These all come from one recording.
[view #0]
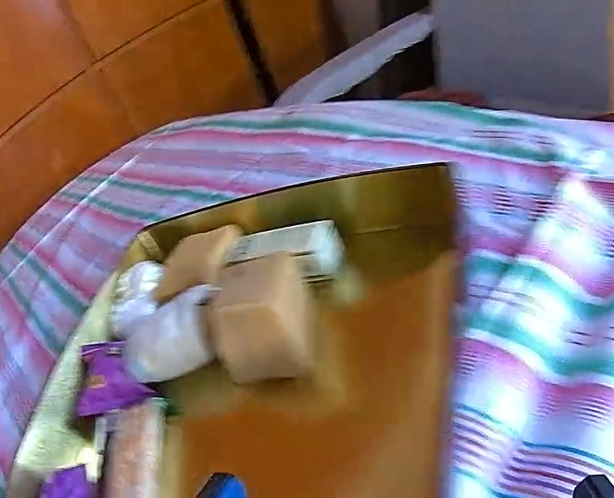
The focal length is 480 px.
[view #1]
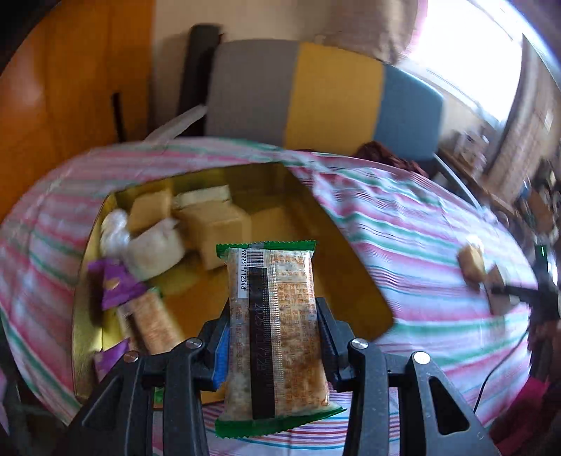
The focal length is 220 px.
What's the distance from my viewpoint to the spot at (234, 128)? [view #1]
34.1 in
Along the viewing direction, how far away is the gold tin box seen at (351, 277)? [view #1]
8.4 in
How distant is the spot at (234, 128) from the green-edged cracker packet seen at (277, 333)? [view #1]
38.5 in
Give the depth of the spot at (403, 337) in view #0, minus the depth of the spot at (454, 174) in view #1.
-17.2 in
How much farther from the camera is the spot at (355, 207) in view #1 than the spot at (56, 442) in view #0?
2.0 in
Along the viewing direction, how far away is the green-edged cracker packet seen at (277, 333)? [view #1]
3.6 in
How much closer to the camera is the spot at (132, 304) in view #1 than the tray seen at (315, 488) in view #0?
2.0 in
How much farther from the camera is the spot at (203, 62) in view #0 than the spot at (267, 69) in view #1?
17.4 in
